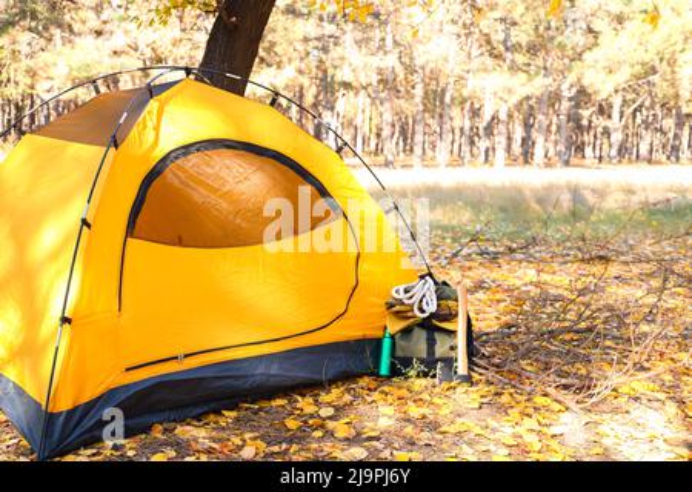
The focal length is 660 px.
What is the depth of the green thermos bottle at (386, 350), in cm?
499.6
